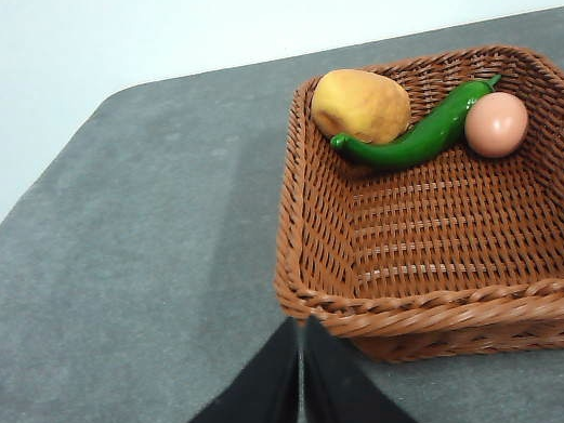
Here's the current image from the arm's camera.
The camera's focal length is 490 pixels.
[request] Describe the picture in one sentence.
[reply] A brown woven basket on a grey surface holds a green chili pepper, a pinkish egg and a yellow-orange potato-like item, with dark gripper fingers at the bottom edge.
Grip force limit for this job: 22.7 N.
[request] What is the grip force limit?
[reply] 22.7 N
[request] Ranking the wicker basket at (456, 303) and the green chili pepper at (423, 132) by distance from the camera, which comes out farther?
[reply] green chili pepper
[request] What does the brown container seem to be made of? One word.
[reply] Wicker
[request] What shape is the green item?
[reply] It is long, thin and slightly curved.
